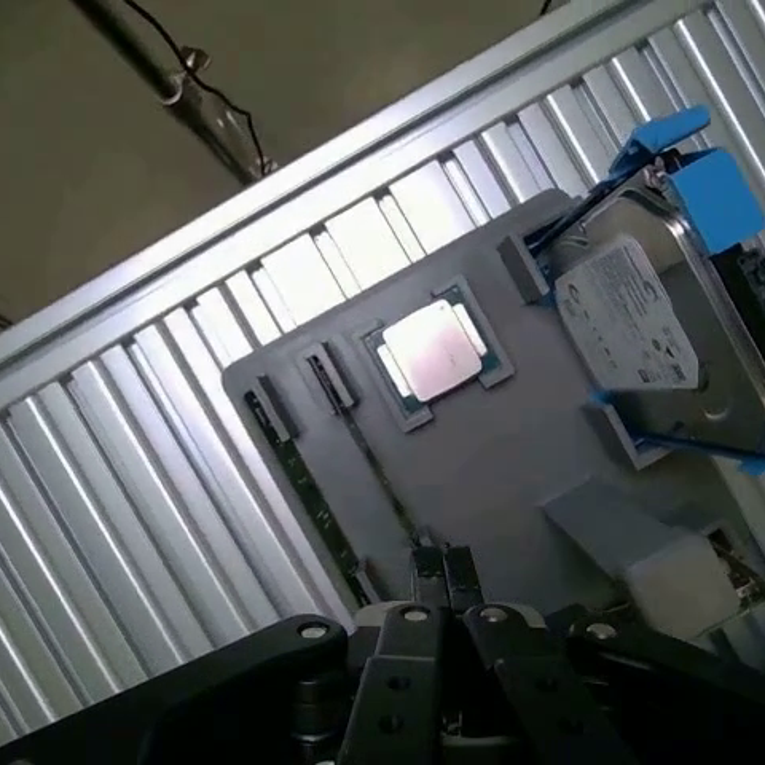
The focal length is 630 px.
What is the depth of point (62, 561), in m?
0.343
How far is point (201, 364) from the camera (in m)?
0.340
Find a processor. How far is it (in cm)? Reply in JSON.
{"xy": [432, 349], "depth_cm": 31.4}
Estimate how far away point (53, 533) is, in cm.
34.3
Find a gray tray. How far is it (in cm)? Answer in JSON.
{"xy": [521, 480], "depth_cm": 32.8}
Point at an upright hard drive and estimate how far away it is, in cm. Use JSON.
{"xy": [641, 313], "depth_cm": 22.8}
